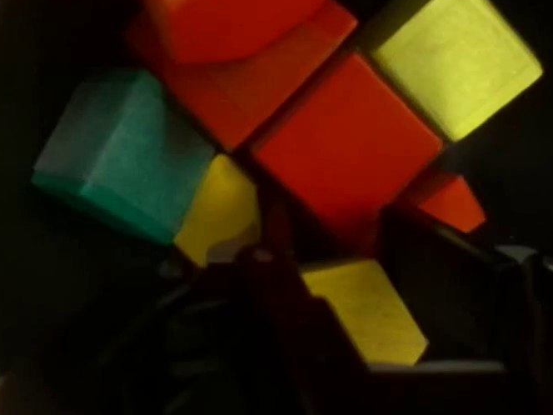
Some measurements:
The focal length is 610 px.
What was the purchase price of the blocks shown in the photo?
The purchase price of the blocks cannot be determined from the photo.

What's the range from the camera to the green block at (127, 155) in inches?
5.6 inches

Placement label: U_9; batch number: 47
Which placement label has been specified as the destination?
The specified placement label is U_9.

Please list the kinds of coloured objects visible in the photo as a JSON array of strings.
["red blocks", "yellow blocks", "teal block"]

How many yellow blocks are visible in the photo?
There are three yellow blocks visible.

